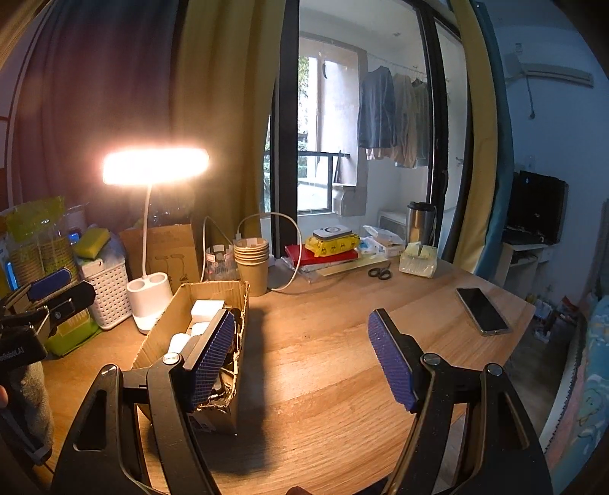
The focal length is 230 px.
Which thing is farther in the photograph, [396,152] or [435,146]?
[396,152]

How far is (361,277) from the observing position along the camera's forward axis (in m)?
0.57

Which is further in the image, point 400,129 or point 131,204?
point 400,129

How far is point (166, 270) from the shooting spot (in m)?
0.43

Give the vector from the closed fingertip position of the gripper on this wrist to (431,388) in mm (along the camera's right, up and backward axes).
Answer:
(41, -8, 72)

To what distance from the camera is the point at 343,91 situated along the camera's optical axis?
1.84 meters

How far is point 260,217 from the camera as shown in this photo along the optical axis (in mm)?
612

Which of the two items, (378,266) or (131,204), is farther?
(378,266)

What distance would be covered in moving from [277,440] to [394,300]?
0.36 meters

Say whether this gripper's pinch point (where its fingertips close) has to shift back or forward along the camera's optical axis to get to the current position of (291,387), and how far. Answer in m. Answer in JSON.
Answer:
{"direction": "forward", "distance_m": 0.143}

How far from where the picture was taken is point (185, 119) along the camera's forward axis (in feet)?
1.36

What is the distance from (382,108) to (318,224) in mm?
1327

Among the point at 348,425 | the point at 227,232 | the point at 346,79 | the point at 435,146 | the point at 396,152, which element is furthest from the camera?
the point at 346,79

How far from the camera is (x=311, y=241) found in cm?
62.9

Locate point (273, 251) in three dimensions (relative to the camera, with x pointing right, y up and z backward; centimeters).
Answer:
(-9.2, -0.6, -79.6)

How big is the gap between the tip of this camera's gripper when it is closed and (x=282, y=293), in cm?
38.1

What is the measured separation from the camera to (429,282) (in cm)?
51.5

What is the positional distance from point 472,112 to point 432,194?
1.723 ft

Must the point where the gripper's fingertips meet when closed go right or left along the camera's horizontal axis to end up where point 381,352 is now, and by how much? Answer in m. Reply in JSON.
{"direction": "right", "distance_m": 0.036}

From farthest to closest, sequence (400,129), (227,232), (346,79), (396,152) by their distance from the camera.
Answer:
(346,79) → (396,152) → (400,129) → (227,232)

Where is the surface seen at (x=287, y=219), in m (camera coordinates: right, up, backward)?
(-0.042, 0.095, -0.751)

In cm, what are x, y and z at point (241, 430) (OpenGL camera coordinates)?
(-6.8, -20.7, -20.4)

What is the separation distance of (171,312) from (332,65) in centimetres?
230.0

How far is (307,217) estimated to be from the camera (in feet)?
7.99

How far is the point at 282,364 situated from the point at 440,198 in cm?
112.7

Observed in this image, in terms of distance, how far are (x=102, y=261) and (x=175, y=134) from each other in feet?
1.00

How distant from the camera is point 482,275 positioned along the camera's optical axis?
0.90 meters
